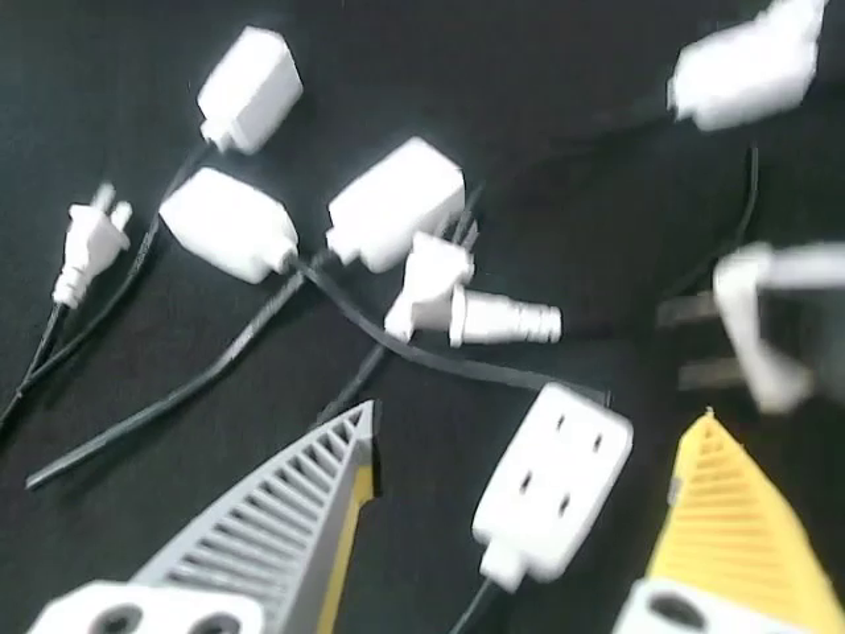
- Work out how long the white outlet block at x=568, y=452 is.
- ~5.9 centimetres
